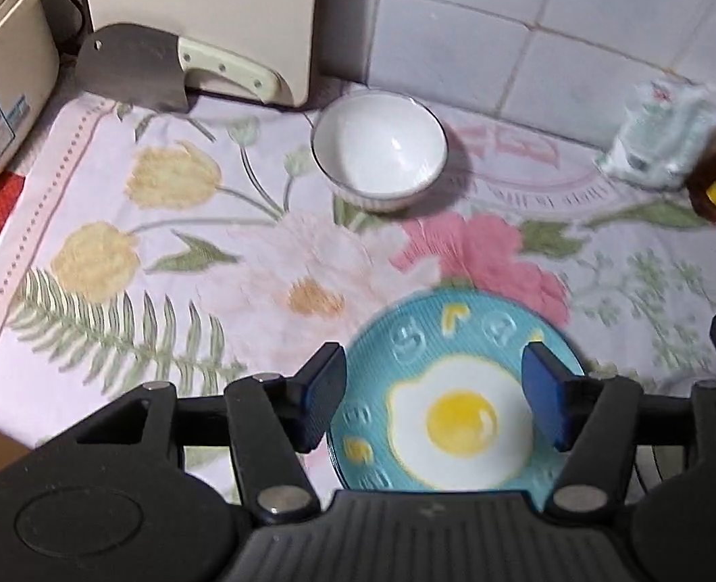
Question: In the actual world, the blue egg plate at (457, 406) is how far from the white bowl at (379, 149)?
Answer: Around 25 cm.

Question: Looking at this photo, what's the depth of the blue egg plate at (457, 406)?
Answer: Around 37 cm.

Question: Report the depth value at the spot at pixel (451, 49).
Answer: Around 46 cm.

Question: Which object has the greater depth, the spot at pixel (163, 40) or the spot at pixel (435, 512)?
Answer: The spot at pixel (163, 40).

Question: Determine whether the spot at pixel (278, 469) or the spot at pixel (400, 286) is closer to the camera.
Answer: The spot at pixel (278, 469).

Question: Next, the distance between the spot at pixel (435, 512) and the spot at pixel (451, 49).
Answer: Around 48 cm.

